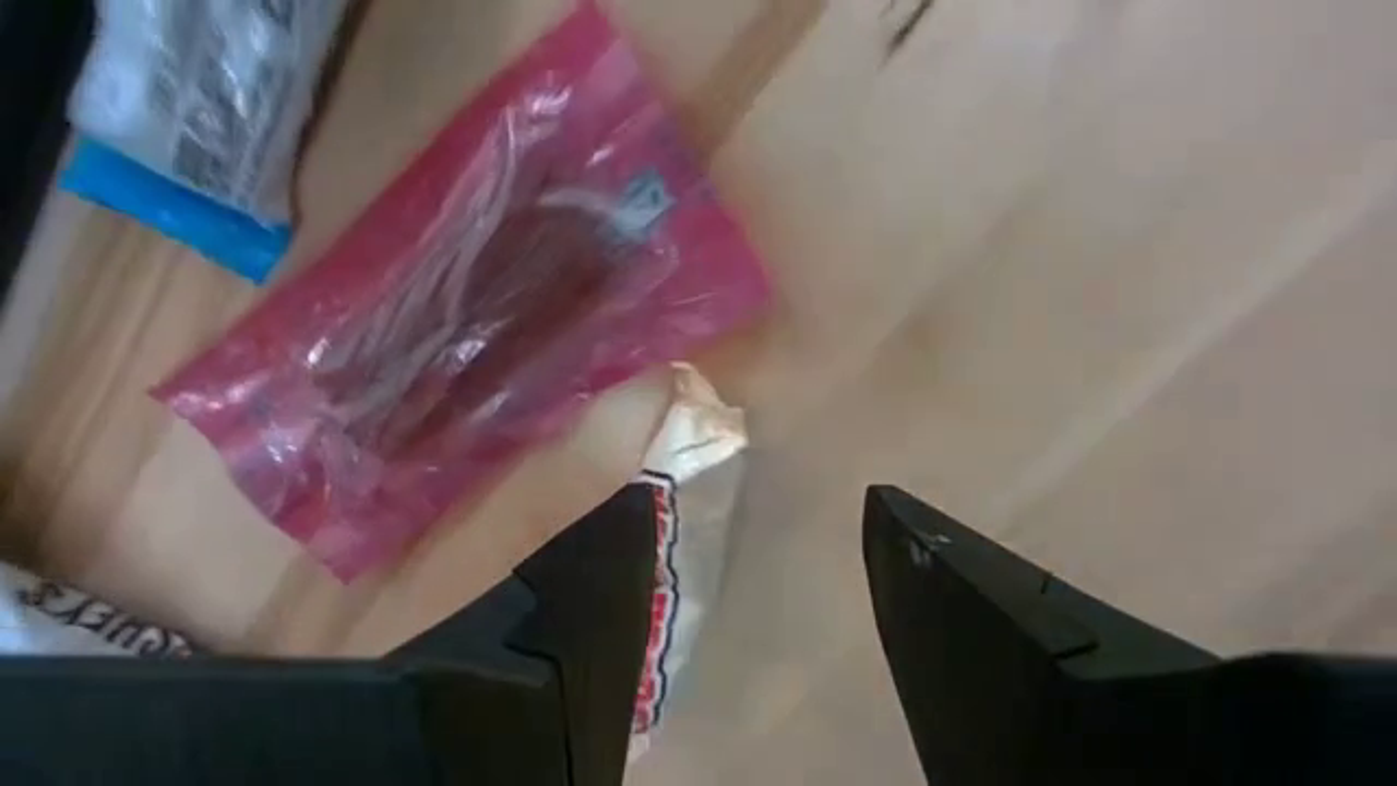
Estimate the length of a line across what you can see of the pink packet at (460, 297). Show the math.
Physical size ~ 5.0 cm
Edges: (375, 200), (566, 419)
Size in pixels = sqrt((566 - 375)**2 + (419 - 200)**2) = 291 px
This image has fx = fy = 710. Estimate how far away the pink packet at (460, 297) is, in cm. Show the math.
Distance from the camera = focal length * physical size / size in pixels = 710 * 5.0 / 291 = 12.2 cm
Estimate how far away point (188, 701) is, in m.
0.03
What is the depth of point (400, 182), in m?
0.12
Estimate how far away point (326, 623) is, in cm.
15.9
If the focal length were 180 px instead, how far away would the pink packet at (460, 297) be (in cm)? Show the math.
Distance from the camera = focal length * physical size / size in pixels = 180 * 5.0 / 291 = 3.1 cm
